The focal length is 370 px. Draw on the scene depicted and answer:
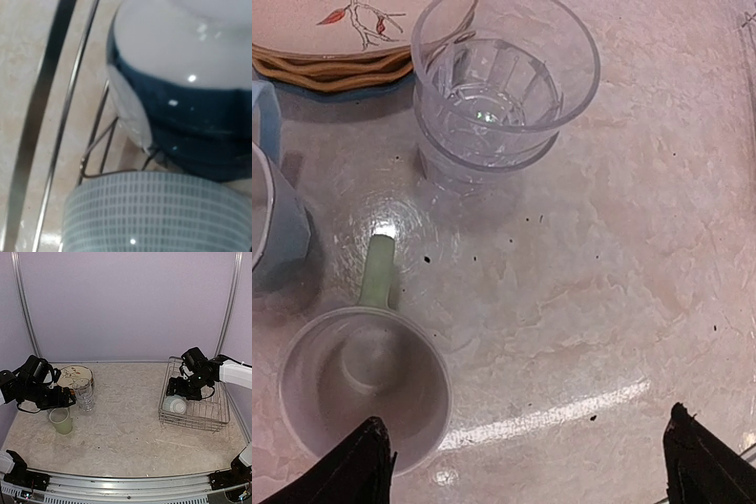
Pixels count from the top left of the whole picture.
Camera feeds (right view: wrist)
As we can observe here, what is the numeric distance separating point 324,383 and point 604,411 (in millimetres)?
218

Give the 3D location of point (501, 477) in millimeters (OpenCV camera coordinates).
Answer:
(-4, 176, 255)

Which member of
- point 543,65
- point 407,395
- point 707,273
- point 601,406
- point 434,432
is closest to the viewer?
point 434,432

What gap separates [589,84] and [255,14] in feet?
0.73

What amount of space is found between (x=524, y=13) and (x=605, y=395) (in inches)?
11.06

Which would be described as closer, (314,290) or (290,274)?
(290,274)

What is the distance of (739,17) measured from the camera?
1.393ft

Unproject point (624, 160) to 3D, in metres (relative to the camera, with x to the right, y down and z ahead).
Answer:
(0.108, -0.083, 0.316)

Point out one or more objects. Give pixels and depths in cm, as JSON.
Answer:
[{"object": "green mug", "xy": [363, 383], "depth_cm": 23.2}]

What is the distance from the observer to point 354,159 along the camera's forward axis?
0.824 ft

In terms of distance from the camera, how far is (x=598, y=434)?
0.28 m

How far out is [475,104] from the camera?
0.22 metres

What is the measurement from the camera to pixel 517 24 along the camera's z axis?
0.556ft

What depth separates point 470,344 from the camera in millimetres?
261

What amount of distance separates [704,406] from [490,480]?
22.5 centimetres

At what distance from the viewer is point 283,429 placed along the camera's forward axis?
0.705ft

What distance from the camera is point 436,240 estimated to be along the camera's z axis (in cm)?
26.2

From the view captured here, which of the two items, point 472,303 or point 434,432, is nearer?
point 434,432
